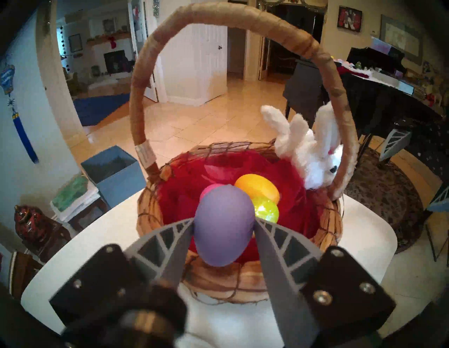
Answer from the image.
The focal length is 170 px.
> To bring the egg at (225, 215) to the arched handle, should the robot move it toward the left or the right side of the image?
right
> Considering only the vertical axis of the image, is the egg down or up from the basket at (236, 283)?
up
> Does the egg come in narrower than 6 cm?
yes
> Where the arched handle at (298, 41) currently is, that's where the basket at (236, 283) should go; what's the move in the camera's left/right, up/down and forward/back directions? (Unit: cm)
3.6 cm right; 16.4 cm up; 3.0 cm back
